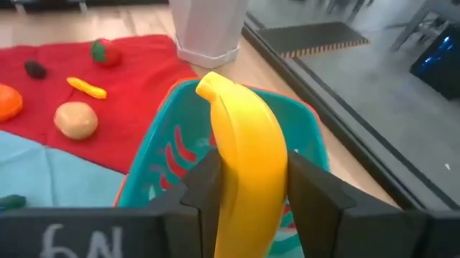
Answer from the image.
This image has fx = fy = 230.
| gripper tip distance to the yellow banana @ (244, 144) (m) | 0.020 |
